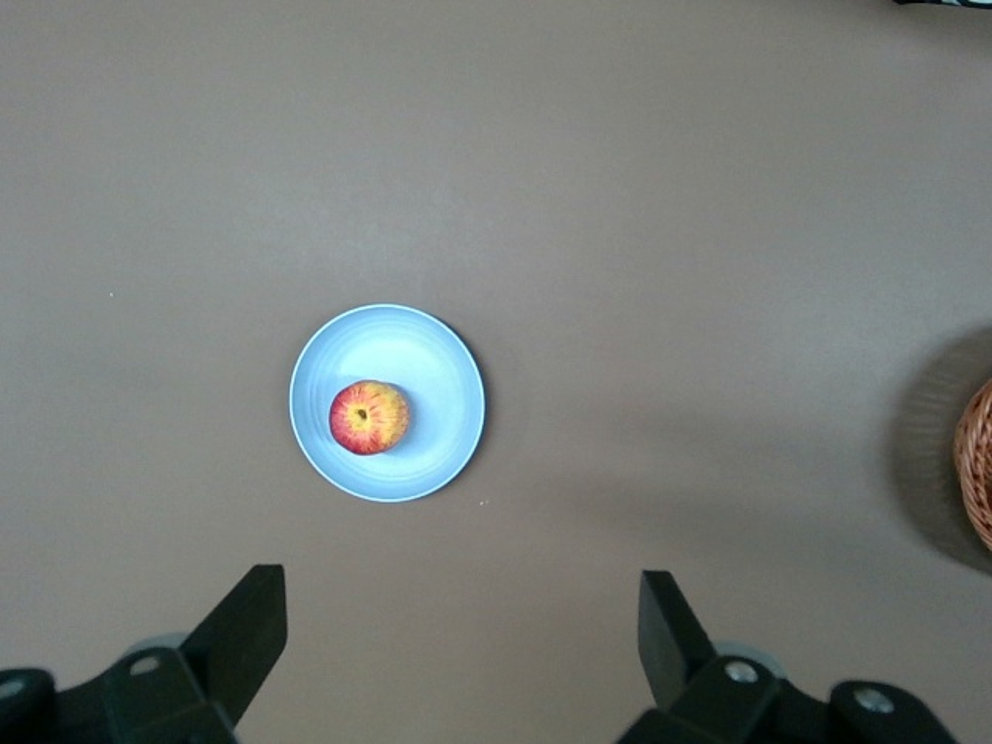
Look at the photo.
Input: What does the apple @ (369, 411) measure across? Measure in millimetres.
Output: About 74 mm.
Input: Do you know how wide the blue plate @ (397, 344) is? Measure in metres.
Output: About 0.197 m.
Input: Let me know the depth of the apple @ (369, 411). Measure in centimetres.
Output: About 55.9 cm.
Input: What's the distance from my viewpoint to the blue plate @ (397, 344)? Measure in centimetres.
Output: About 61.1 cm.
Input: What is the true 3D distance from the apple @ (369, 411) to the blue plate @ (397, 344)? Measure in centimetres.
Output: About 8.5 cm.
